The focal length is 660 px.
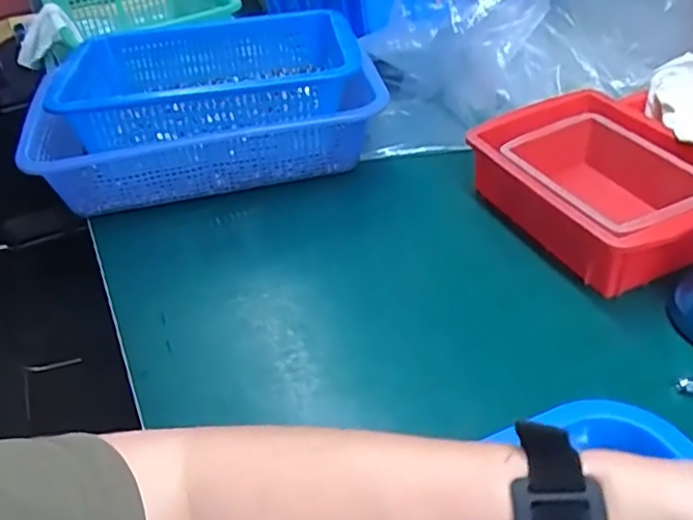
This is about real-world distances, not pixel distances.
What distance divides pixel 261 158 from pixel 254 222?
2.50 inches

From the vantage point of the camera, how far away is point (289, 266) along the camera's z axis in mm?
587

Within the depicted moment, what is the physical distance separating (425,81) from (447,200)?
0.212 meters

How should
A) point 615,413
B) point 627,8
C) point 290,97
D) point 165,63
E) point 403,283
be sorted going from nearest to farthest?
1. point 615,413
2. point 403,283
3. point 290,97
4. point 627,8
5. point 165,63

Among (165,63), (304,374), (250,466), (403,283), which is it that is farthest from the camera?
(165,63)

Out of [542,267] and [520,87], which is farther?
[520,87]

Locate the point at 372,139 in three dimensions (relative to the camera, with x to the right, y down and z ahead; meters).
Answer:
(0.026, -0.128, 0.722)

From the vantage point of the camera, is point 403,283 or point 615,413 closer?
point 615,413

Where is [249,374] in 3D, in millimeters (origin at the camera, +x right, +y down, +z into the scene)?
(-72, 84, 483)

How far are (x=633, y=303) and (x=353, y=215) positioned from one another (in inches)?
9.92

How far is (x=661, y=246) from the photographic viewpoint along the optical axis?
496 millimetres

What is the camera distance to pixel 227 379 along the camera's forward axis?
1.574 feet

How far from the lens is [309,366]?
489mm

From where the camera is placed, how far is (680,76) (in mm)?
642

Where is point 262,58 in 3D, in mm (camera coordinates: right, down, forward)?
(-103, -245, 815)

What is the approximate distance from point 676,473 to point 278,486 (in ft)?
0.528

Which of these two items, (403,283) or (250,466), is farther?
(403,283)

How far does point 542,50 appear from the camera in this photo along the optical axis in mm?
712

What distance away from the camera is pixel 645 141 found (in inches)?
23.95

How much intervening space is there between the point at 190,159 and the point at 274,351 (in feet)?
0.758

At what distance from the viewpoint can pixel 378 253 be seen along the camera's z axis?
1.952ft

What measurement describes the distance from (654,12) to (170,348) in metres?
0.559

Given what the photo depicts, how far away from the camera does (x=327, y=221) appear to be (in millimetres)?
637
